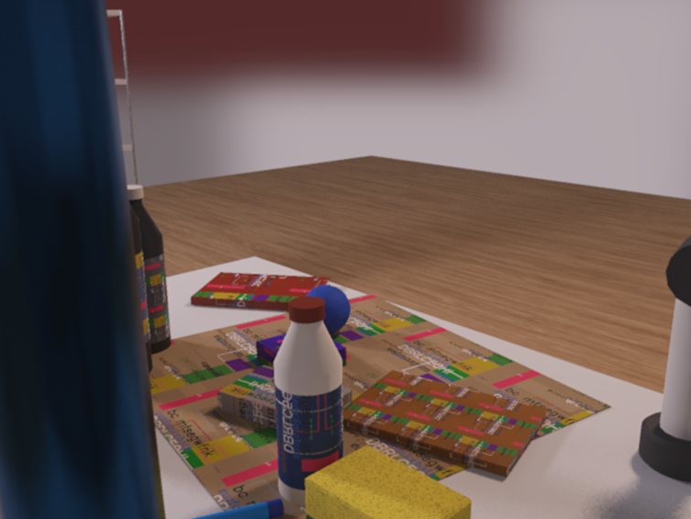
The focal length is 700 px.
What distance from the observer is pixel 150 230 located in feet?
2.875

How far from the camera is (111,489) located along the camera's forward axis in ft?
0.720

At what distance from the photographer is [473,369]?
2.804ft

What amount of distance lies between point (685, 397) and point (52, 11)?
2.004 ft

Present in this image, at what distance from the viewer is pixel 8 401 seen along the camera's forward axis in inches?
8.03

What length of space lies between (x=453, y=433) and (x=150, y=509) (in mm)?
497

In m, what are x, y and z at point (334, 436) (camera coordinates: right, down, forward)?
(-0.009, 0.149, 0.592)

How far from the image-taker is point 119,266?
211 millimetres

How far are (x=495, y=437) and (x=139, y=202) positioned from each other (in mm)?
508

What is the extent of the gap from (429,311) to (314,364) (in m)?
2.255

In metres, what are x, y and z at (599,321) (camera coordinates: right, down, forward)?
(0.970, 0.238, 2.672)

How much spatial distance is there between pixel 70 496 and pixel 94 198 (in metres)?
0.091

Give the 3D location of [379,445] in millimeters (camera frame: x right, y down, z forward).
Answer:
(33, 183, 690)

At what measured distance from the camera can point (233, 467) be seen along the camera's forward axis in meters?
0.657

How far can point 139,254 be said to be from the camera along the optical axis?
81.5 cm

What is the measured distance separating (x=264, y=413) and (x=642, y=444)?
0.369 m

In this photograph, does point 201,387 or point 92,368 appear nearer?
point 92,368

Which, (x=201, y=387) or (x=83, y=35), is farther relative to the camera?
(x=201, y=387)

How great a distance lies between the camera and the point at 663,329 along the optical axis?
8.514ft

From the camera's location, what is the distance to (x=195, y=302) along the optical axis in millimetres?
1082
